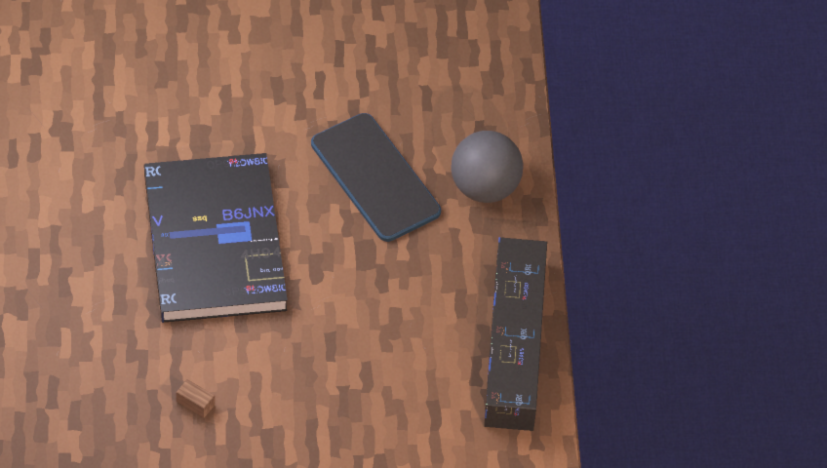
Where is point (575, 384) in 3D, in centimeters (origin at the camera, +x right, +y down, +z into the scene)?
(19.2, 17.8, 425.0)

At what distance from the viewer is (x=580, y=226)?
4.382 meters

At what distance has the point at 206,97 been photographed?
3.564 meters

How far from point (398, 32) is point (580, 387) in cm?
76.5

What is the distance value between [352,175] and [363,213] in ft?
0.149

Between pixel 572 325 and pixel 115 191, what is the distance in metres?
0.949

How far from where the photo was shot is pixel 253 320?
11.201 ft

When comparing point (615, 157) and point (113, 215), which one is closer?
point (113, 215)

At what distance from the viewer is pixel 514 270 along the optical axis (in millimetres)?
3412

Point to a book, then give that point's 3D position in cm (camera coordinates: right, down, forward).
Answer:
[215, 238], at (-19.0, 0.4, 344.4)

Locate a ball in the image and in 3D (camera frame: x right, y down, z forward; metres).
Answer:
(487,166), at (0.071, -0.065, 3.451)

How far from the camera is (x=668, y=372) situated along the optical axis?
4264mm

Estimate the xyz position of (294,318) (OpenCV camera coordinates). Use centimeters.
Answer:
(-11.4, 8.0, 341.7)

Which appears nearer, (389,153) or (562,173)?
(389,153)

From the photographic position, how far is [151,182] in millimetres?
3479

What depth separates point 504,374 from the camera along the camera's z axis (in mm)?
3344

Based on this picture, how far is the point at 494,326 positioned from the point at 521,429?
0.101 metres

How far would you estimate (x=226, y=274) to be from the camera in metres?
3.421
